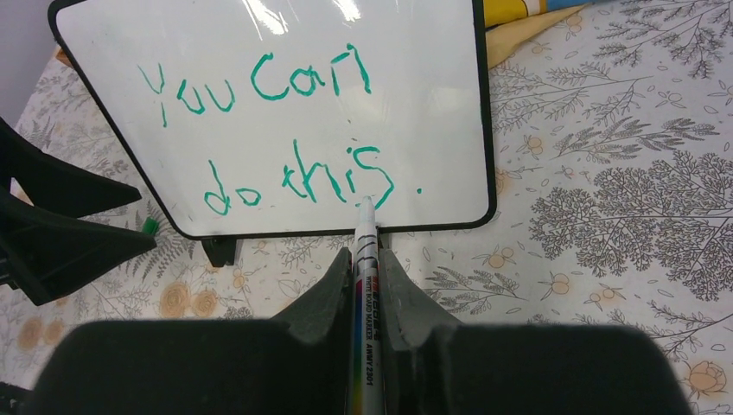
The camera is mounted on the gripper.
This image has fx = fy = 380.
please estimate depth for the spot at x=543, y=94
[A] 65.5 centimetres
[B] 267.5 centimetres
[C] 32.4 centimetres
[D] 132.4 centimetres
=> C
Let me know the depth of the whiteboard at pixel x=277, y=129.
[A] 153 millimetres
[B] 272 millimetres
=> B
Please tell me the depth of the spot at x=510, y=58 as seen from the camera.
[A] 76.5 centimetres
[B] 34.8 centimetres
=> B
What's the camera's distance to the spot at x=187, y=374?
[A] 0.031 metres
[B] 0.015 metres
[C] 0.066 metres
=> A
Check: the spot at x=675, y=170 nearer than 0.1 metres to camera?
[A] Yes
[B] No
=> B
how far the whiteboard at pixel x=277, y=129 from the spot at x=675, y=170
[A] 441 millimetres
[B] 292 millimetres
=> B
